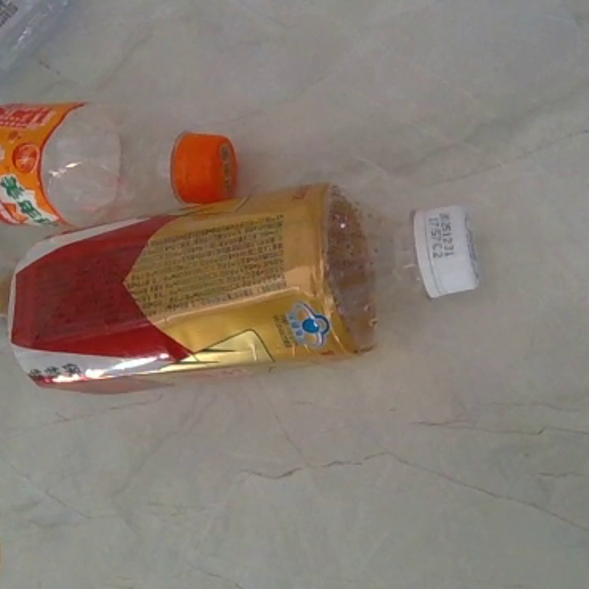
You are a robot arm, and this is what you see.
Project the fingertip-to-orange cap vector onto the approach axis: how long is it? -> Estimated 191 millimetres.
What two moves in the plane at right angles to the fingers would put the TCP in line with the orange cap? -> Needs 40 millimetres to the left and 5 millimetres up to point at the orange cap.
